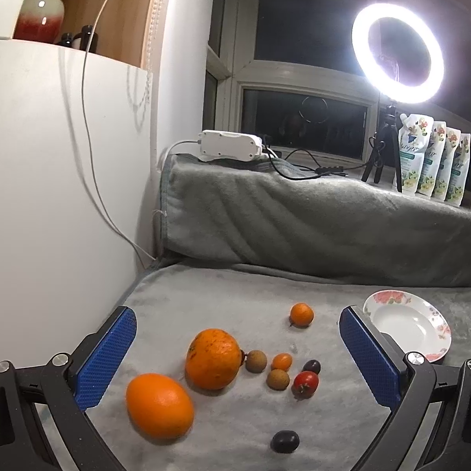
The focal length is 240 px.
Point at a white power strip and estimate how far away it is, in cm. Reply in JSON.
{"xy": [230, 145], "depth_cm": 44.4}
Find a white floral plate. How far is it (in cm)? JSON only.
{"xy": [410, 330], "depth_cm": 31.8}
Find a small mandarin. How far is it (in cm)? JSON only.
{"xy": [301, 314], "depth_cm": 34.3}
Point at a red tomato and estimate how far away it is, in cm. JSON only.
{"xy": [306, 383], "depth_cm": 22.9}
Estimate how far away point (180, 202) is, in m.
0.45
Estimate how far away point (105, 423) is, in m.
0.17
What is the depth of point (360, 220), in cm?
39.9
